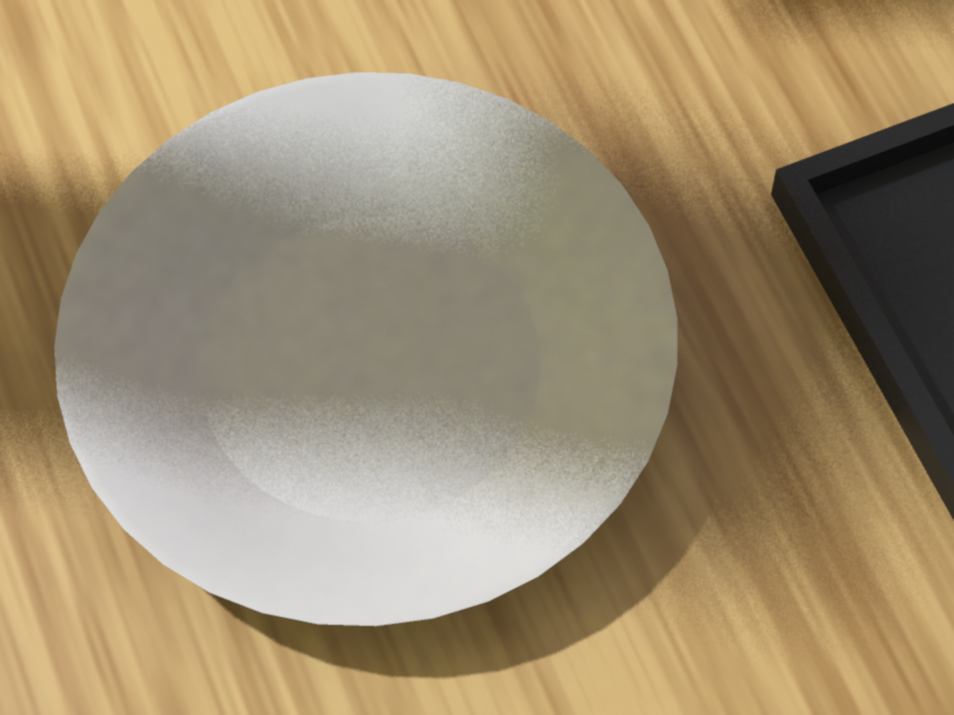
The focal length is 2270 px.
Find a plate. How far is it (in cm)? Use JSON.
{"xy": [366, 349], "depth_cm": 61.7}
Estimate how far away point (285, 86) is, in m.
0.634
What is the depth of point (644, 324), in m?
0.603
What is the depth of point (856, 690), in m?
0.576
